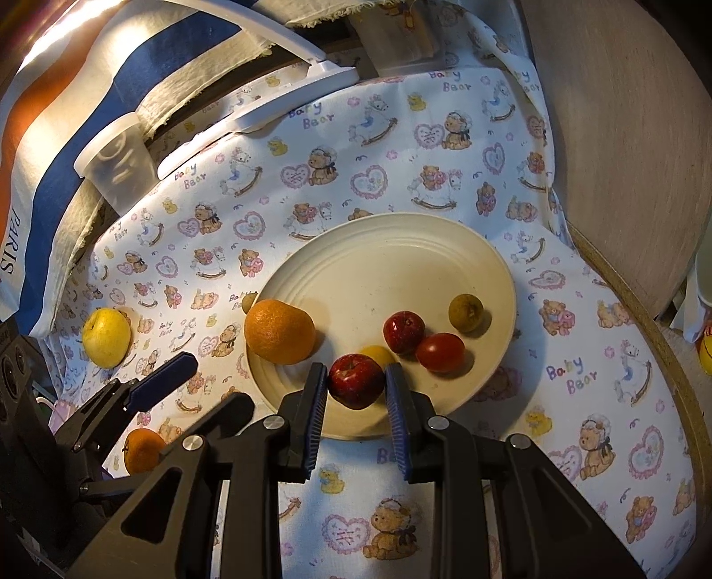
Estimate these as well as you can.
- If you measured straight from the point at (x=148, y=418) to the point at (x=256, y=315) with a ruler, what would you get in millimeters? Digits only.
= 191
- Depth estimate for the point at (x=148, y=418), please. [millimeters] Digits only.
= 203
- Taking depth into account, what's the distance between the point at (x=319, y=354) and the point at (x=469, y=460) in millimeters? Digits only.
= 144
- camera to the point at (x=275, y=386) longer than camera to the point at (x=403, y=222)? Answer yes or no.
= No
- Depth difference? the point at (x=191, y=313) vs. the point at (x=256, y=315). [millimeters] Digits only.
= 123
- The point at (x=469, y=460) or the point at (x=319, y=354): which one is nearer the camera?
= point at (x=469, y=460)
